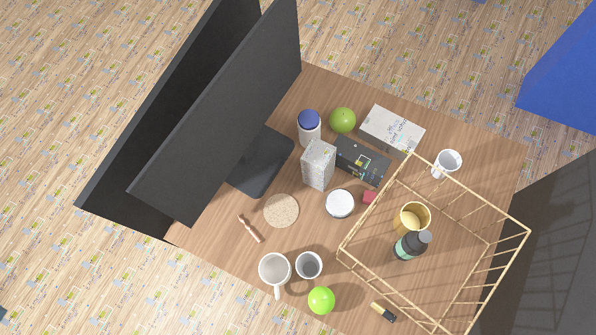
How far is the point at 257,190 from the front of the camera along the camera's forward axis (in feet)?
3.692

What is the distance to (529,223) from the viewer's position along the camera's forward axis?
1.217 meters

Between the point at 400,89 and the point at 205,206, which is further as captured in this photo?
the point at 400,89

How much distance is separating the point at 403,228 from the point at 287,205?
1.087 ft

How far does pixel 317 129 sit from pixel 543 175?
1.525m

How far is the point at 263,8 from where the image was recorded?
7.990ft

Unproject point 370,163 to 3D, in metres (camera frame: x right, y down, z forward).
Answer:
(0.200, -0.012, 1.040)

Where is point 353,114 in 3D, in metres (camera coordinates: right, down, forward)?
(0.166, -0.158, 1.135)

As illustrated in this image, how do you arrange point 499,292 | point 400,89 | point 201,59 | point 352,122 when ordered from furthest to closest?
point 400,89
point 499,292
point 352,122
point 201,59

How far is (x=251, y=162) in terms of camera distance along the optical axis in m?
1.156

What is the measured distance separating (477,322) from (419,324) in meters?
0.427

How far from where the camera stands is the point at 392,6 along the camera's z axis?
2383mm

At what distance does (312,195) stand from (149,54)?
176.0cm

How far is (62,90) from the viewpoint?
230.7 centimetres

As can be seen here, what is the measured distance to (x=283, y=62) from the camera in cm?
97.4

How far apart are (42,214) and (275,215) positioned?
161.8 centimetres

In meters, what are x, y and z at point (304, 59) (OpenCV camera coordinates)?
(0.042, -0.652, 2.287)

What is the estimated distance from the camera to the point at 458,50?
224.9 centimetres

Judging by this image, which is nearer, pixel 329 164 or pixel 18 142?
pixel 329 164

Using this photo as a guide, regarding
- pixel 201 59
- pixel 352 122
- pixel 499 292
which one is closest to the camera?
pixel 201 59

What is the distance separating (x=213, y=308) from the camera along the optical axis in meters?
1.837

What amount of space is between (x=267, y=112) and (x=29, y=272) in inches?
67.49

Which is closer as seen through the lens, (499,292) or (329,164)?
(329,164)
